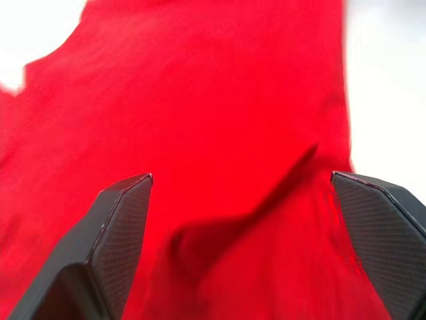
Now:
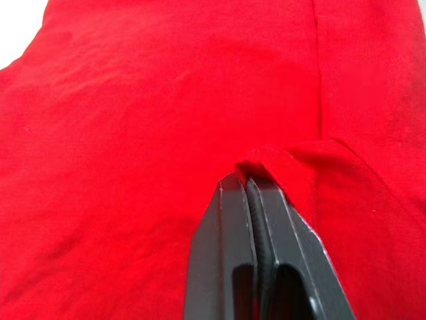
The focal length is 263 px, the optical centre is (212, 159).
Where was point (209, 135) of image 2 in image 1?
[180, 104]
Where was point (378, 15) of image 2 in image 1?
[315, 24]
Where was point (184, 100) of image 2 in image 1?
[169, 83]
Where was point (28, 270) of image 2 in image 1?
[59, 180]
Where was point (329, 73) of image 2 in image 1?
[270, 65]
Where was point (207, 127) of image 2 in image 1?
[180, 100]
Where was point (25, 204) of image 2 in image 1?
[59, 145]
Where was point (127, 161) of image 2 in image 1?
[125, 120]
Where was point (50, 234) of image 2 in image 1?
[73, 161]
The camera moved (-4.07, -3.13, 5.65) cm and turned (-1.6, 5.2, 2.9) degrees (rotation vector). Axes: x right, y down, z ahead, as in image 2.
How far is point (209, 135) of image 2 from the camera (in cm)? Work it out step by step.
In image 1: (180, 104)
Lens distortion: small
Without the rotation = (180, 104) rotated by (1.6, -5.2, -2.9) degrees = (152, 98)
Parallax in x = 152 - 209 = -57 px
Pixels from centre = 152 - 212 = -60 px
Depth = (focal length * move right - pixels from centre * move ahead) / parallax = (263 * (-4.07) - (-60) * 5.65) / (-57) = (-1070.41 - (-339)) / (-57) = -731.41 / (-57) = 12.8 cm
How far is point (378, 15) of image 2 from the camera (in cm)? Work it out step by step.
In image 1: (315, 24)
Lens distortion: small
Without the rotation = (315, 24) rotated by (1.6, -5.2, -2.9) degrees = (283, 14)
Parallax in x = 283 - 378 = -95 px
Pixels from centre = 283 - 212 = 71 px
Depth = (focal length * move right - pixels from centre * move ahead) / parallax = (263 * (-4.07) - 71 * 5.65) / (-95) = (-1070.41 - 401.15) / (-95) = -1471.56 / (-95) = 15.5 cm
